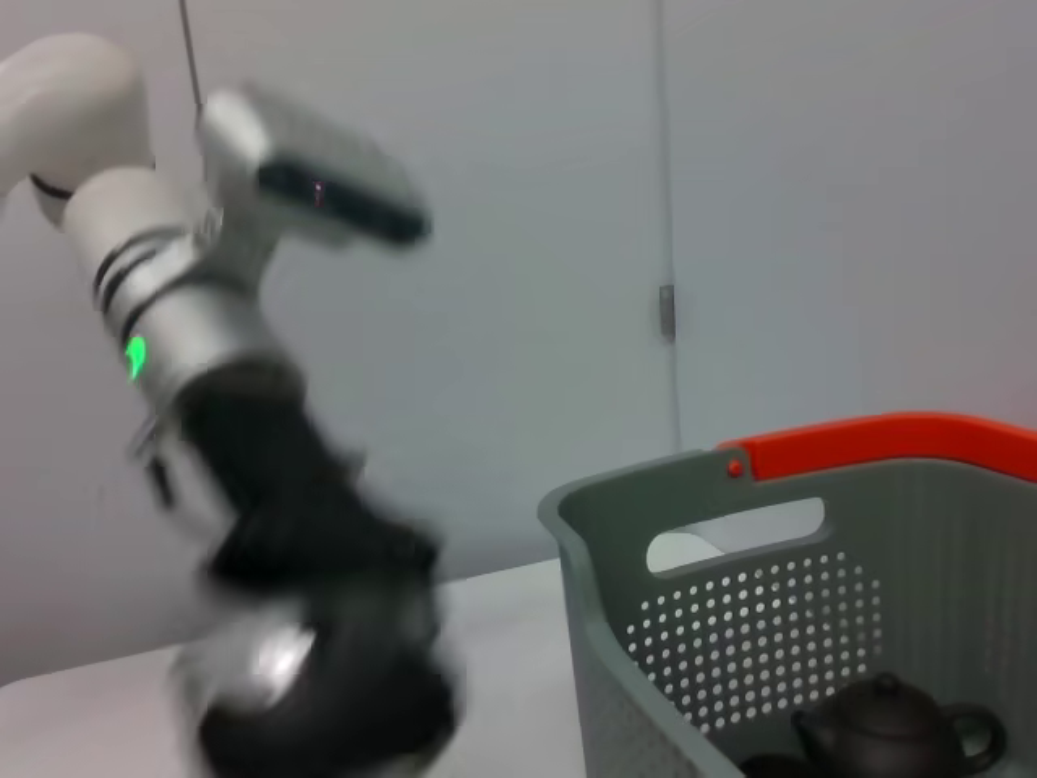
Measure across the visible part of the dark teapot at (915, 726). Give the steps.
True span: about 11.5 cm
Endpoints: (794, 726), (1003, 726)
Span in the image = 1003 - 794 = 209 px
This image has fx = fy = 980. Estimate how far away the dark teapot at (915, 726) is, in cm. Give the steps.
Depth = focal length * true span / span in the image = 980 * 11.5 / 209 = 53.9 cm
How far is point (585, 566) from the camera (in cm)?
39.8
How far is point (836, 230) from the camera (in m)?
0.791
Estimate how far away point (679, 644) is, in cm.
51.8
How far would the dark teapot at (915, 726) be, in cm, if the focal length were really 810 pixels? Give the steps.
Depth = focal length * true span / span in the image = 810 * 11.5 / 209 = 44.6 cm
